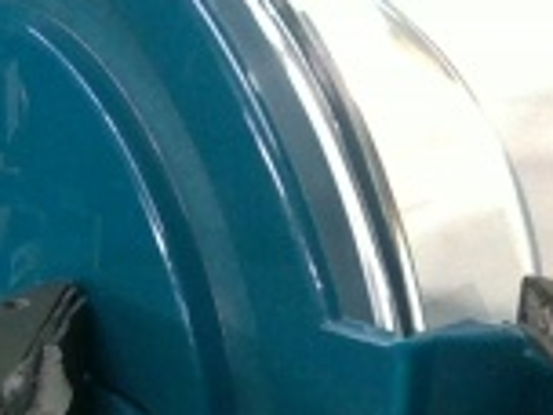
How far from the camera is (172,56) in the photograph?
0.081 metres

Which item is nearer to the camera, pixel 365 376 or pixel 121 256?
pixel 365 376

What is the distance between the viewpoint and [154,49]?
0.272 ft

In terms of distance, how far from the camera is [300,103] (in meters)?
0.076

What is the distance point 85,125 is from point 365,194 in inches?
1.44

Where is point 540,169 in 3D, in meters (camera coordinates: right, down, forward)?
(0.114, -0.016, 0.355)

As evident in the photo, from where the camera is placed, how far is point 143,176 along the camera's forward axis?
8.5 cm

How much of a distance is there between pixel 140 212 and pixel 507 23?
14.48 inches

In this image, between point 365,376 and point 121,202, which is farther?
point 121,202

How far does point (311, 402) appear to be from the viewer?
0.071 metres

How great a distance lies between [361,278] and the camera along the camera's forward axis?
71 mm

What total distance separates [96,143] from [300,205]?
31 millimetres

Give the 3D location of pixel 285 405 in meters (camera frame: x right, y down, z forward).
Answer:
(0.001, 0.019, 0.074)

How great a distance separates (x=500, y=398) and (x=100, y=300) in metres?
0.048

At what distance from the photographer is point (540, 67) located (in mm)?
387

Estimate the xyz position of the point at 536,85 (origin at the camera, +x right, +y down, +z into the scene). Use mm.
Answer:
(120, -56, 383)

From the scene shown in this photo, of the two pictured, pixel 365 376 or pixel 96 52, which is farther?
pixel 96 52

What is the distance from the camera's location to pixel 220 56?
76mm

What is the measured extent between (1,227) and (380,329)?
72mm

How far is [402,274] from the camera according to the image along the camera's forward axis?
7.4 centimetres
